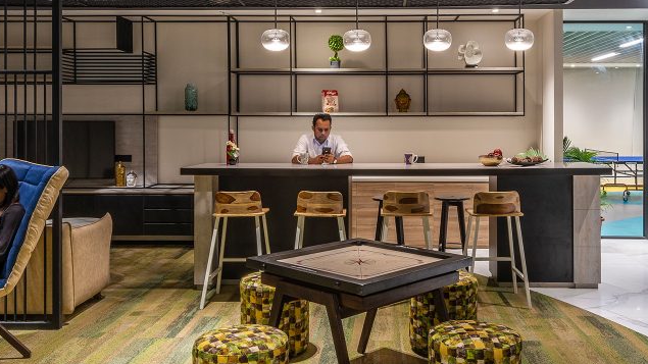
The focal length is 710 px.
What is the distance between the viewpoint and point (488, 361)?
9.26ft

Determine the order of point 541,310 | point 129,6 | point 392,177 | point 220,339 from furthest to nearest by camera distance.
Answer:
point 129,6 > point 392,177 > point 541,310 > point 220,339

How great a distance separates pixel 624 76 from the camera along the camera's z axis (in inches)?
370

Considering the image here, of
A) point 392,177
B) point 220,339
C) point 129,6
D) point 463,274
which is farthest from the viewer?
point 129,6

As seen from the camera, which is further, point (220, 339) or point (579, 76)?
point (579, 76)

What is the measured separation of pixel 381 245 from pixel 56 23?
8.88ft

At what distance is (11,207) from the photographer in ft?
13.6

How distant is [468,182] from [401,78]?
8.22 ft

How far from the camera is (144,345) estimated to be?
4.47 metres

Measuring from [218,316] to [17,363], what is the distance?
1487mm

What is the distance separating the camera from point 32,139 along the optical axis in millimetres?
8934

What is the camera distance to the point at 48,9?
861 centimetres

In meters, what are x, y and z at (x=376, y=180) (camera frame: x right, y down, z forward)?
(0.53, -0.01, 7.08)

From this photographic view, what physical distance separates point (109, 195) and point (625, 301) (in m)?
6.04

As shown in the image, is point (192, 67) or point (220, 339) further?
point (192, 67)

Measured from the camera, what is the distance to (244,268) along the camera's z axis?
637 centimetres

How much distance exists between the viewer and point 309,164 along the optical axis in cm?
630

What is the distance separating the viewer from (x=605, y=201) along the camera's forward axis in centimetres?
978

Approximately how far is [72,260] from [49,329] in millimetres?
547

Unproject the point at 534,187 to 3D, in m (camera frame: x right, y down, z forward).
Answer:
(1.83, 0.05, 6.08)

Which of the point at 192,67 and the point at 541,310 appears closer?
the point at 541,310

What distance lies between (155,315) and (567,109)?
6.66 m

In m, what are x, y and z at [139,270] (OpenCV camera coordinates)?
(-1.86, 0.90, 7.18)
